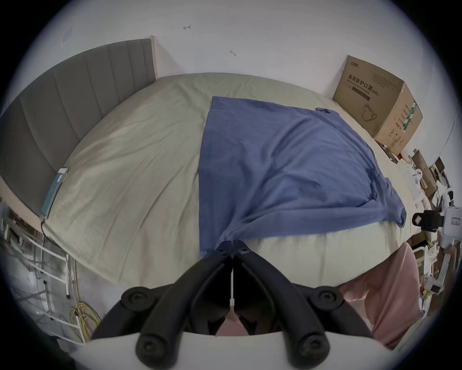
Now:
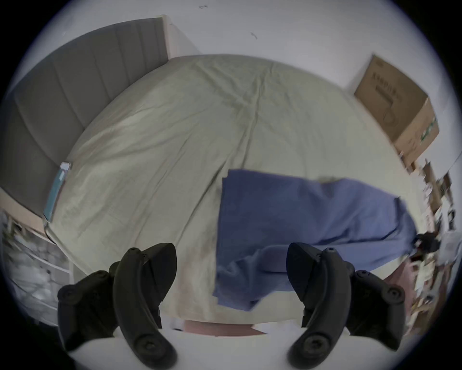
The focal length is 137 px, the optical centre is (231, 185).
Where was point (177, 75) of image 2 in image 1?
[161, 93]
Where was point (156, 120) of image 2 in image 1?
[139, 131]
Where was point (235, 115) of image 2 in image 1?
[203, 123]
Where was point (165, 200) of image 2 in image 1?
[139, 189]
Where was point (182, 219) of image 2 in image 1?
[150, 202]
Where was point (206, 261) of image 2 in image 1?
[164, 236]
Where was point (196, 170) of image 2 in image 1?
[165, 166]
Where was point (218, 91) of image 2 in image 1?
[193, 105]
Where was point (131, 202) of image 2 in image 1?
[114, 193]
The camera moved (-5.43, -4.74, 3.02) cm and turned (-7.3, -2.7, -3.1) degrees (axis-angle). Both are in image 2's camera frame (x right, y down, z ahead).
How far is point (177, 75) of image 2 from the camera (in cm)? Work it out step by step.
Same point in image 1: (161, 93)
Lens distortion: too large to triangulate
Depth by eye: about 39.3 cm
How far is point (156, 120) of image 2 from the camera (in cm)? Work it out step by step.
Same point in image 1: (139, 131)
Lens distortion: too large to triangulate
Depth by eye: about 25.1 cm
